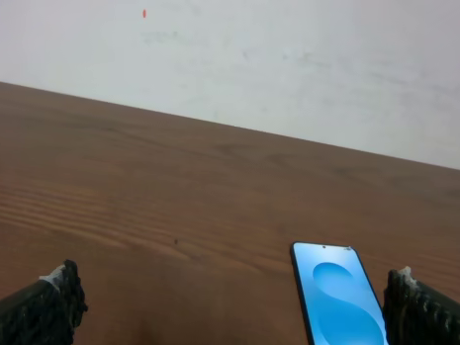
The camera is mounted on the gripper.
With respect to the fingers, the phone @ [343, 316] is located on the right.
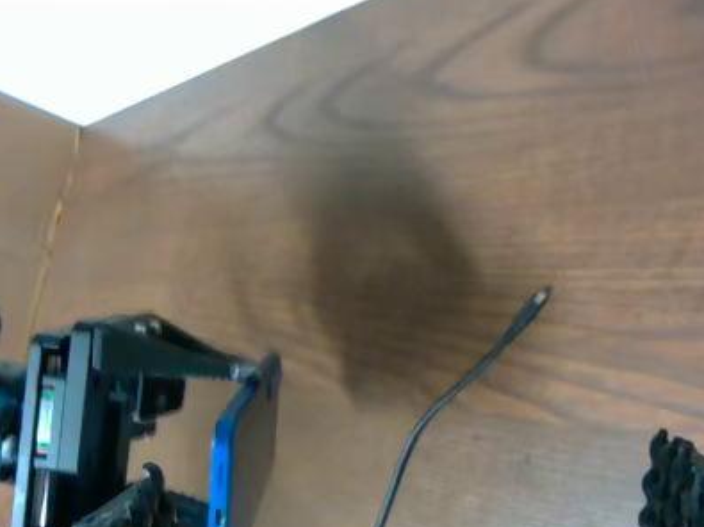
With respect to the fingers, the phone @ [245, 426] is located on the left.
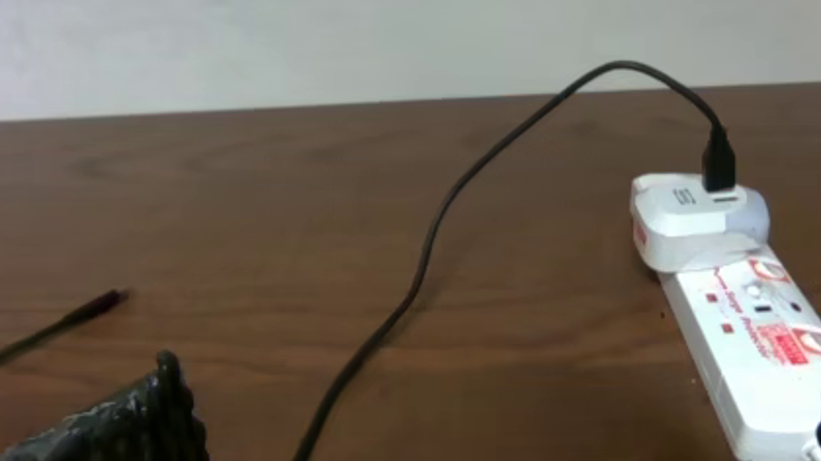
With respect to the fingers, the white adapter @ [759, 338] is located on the right.
